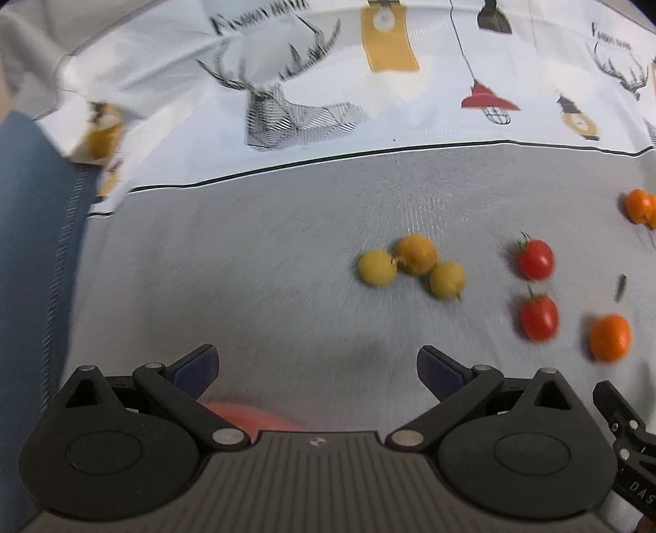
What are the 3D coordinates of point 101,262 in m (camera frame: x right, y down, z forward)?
(-0.218, -0.012, 0.247)

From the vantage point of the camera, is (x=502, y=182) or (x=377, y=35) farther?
(x=377, y=35)

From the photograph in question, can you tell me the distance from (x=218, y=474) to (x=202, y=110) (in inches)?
14.82

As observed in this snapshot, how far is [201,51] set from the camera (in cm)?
28.6

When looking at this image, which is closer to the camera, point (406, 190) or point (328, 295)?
point (328, 295)

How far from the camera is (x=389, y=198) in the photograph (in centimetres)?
24.3

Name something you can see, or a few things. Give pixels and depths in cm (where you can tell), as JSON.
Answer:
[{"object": "pink dish", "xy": [246, 416], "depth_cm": 16.8}, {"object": "lone orange kumquat", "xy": [610, 337]}]

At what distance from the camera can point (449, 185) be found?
0.240 m

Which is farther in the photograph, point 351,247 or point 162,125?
point 162,125

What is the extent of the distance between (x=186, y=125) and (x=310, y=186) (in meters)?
0.189

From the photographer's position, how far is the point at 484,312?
197 mm

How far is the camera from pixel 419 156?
0.256 metres

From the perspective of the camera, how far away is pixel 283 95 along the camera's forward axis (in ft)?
0.968

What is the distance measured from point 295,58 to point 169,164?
0.191 m

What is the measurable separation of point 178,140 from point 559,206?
0.408 m

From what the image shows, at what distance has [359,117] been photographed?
0.920ft

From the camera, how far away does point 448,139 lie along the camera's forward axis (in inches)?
10.18

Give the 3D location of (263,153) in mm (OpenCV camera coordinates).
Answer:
(-55, -119, 280)
